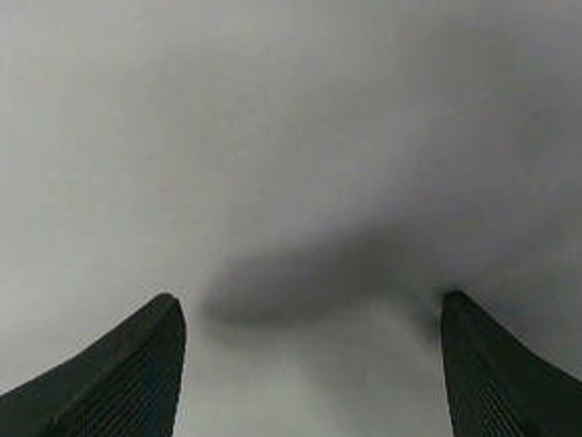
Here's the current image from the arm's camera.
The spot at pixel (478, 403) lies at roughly 0.112 metres from the camera.
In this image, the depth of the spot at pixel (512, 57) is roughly 0.125 metres.
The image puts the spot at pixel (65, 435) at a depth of 0.089 metres.
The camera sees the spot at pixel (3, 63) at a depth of 0.165 metres.
